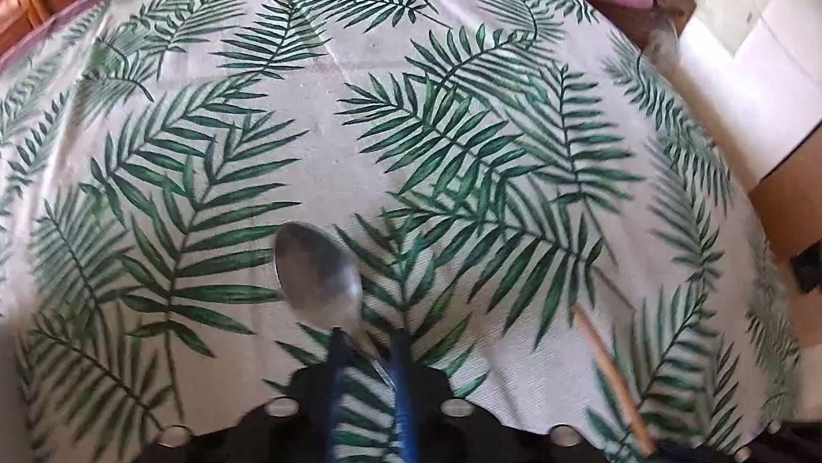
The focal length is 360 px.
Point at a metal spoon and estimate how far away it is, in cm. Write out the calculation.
Location: (317, 274)
Edges: (298, 316), (362, 297)
Size in pixels = √((362 - 298)² + (316 - 297)²) = 67 px
True size ≈ 2.6 cm
Depth = focal length · true size / size in pixels = 360 · 2.6 / 67 = 14.0 cm
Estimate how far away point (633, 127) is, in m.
0.181
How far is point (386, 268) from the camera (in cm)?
14.2
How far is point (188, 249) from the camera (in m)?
0.144
